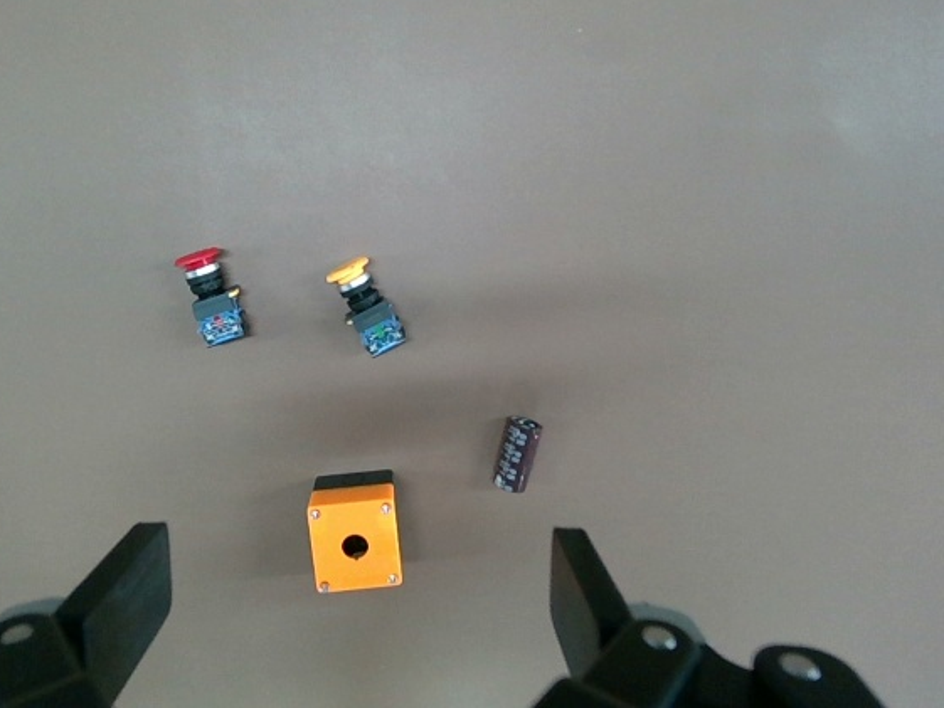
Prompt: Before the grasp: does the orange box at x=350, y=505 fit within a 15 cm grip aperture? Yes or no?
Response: yes

